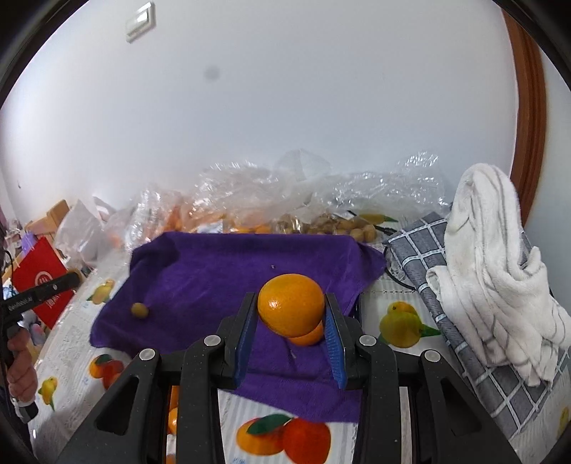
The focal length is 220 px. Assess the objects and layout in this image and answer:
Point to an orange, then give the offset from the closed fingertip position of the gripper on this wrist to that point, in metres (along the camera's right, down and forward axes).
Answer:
[290, 303], offset (-0.001, -0.008, -0.028)

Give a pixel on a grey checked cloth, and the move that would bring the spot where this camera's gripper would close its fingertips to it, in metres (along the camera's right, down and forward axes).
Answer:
(457,337), offset (0.166, 0.058, 0.028)

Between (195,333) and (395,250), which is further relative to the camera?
(395,250)

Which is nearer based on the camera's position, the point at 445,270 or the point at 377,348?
the point at 377,348

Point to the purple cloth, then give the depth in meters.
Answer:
(232, 271), 0.314 meters

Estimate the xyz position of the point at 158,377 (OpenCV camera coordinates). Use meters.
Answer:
(-0.047, 0.048, 0.057)

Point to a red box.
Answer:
(39,282)

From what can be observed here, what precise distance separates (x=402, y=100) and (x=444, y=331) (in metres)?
0.344

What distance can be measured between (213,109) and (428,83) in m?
0.385

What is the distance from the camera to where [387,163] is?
0.344 m

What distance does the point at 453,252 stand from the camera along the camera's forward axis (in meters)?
0.223

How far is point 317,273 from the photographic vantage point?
0.292 meters

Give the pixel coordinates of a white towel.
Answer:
[495,271]

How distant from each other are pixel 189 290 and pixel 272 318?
9.11 inches

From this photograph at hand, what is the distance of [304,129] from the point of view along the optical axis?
1.111 feet

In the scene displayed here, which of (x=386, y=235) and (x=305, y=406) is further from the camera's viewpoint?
(x=386, y=235)

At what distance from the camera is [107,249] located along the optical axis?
418 millimetres

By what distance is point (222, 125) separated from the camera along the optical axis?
35.1 centimetres

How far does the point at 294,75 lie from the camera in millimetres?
283

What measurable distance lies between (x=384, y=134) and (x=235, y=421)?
0.442 metres

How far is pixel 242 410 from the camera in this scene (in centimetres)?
16.0

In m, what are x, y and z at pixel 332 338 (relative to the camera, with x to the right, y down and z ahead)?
(0.019, 0.041, 0.089)
